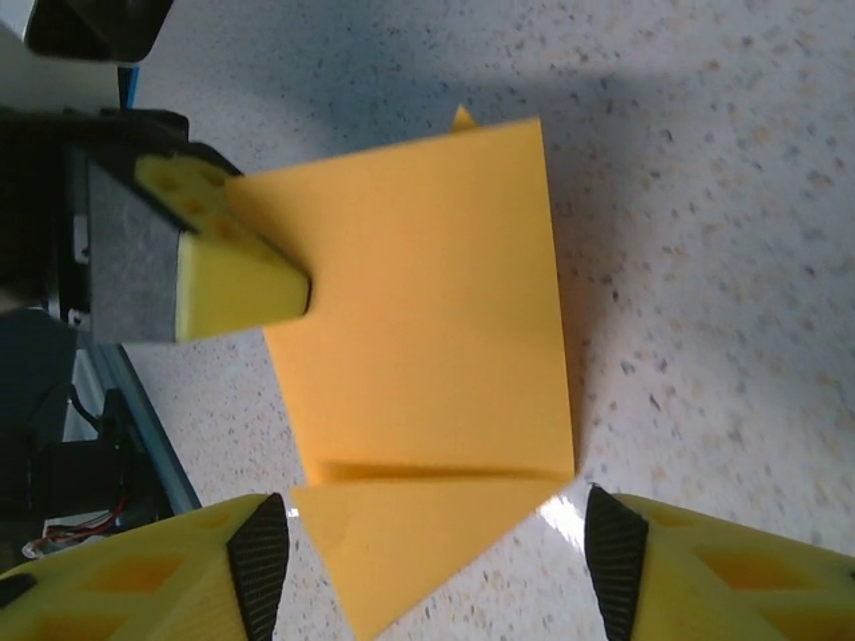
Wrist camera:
Query: Which direction and how far sideways to align the fingertips with the paper near x=422, y=367 (m)? Digits only. Positive means left.
Result: +0.004
Query: Is the gripper going to be short of the paper near x=422, y=367 even after moving 0.2 m in the direction it points? Answer yes or no.
Result: no
